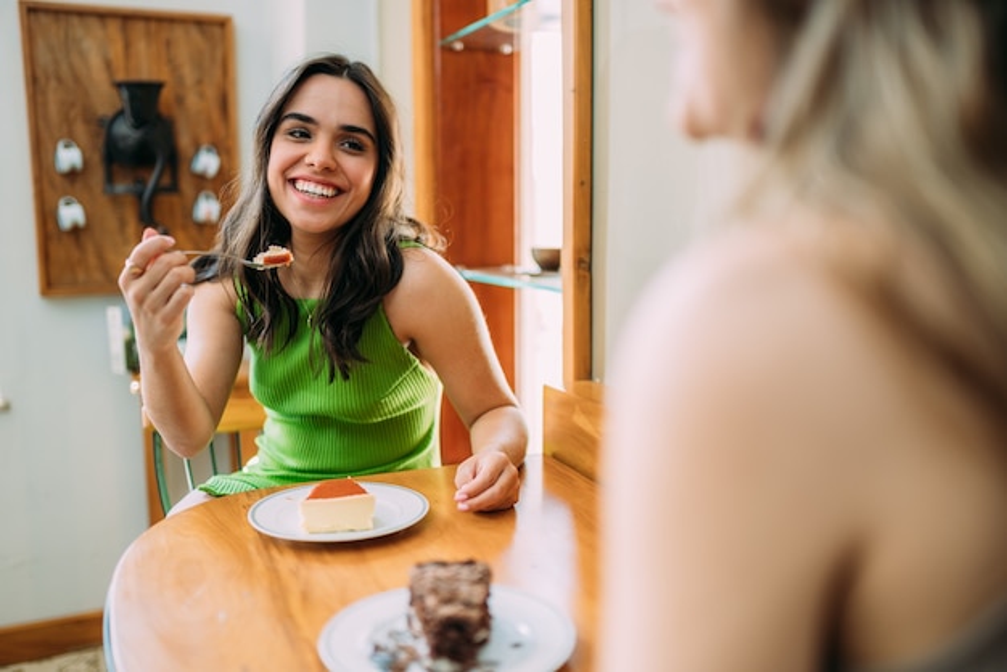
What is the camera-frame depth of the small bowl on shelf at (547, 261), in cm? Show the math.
Opposite edges: (531, 256), (561, 256)
Actual size parallel to the image plane ≈ 6.2 cm
Apparent size = 561 - 531 = 30 px
Focal length ≈ 890 px
Depth = focal length × actual size / apparent size = 890 × 6.2 / 30 = 183.9 cm
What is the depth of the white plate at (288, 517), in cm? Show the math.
Opposite edges: (247, 518), (429, 508)
Actual size parallel to the image plane ≈ 25.9 cm
Apparent size = √((429 - 247)² + (518 - 508)²) = 182 px
Depth = focal length × actual size / apparent size = 890 × 25.9 / 182 = 126.7 cm
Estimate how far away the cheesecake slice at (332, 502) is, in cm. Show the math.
Opposite edges: (300, 505), (374, 505)
Actual size parallel to the image plane ≈ 9.9 cm
Apparent size = 374 - 300 = 74 px
Depth = focal length × actual size / apparent size = 890 × 9.9 / 74 = 119.1 cm
